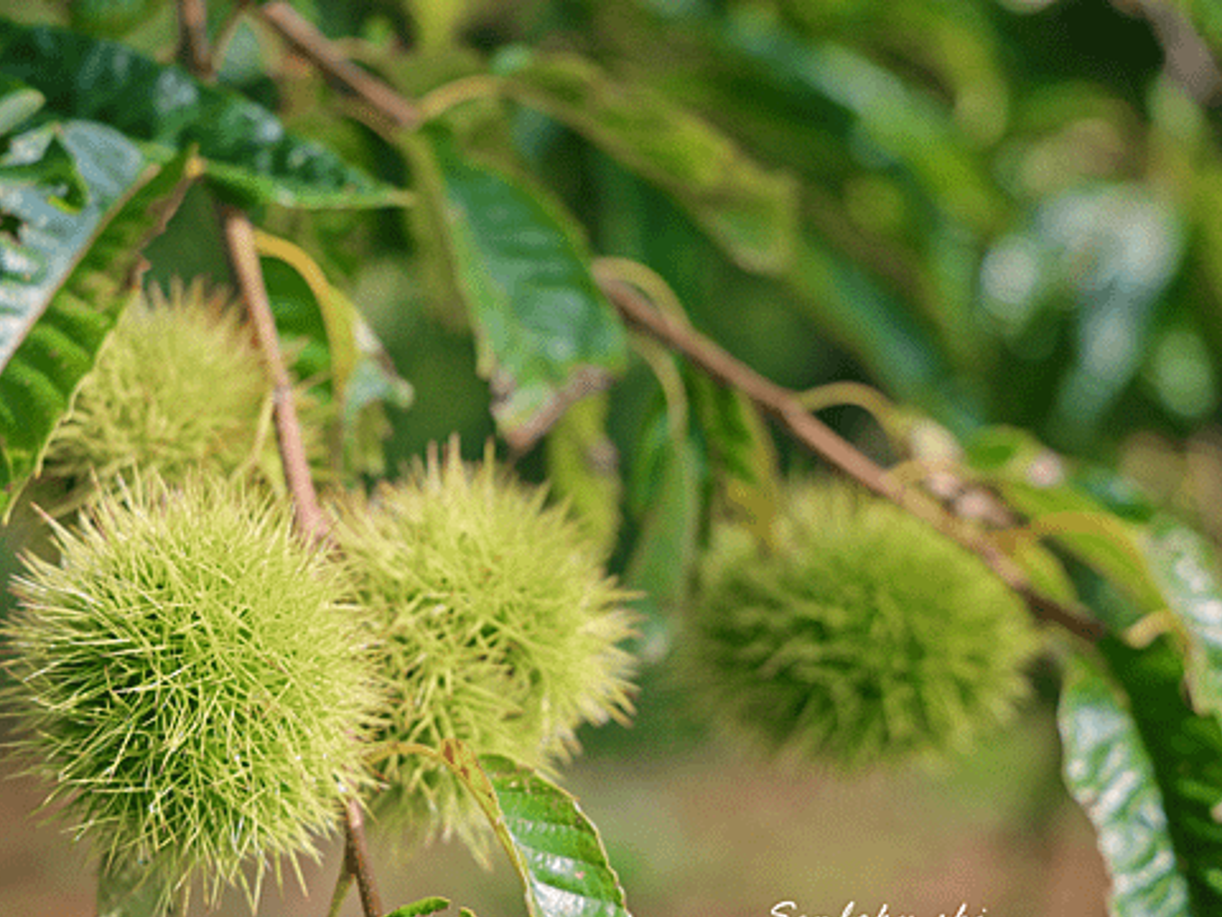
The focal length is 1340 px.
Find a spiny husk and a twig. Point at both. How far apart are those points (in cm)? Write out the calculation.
Spiny husk: at (189, 683), depth ≈ 18.7 cm
Twig: at (296, 482), depth ≈ 21.2 cm
Gap in the image plane ≈ 3.0 cm
Depth gap = 21.2 − 18.7 = 2.5 cm
Distance = √(gap in the image plane² + depth gap²) = √(3.0² + 2.5²) = 3.9 cm
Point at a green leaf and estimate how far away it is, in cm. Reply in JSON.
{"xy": [14, 322], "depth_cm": 20.7}
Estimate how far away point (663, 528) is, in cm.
31.2
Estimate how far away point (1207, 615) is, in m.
0.278
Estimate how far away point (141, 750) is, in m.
0.190
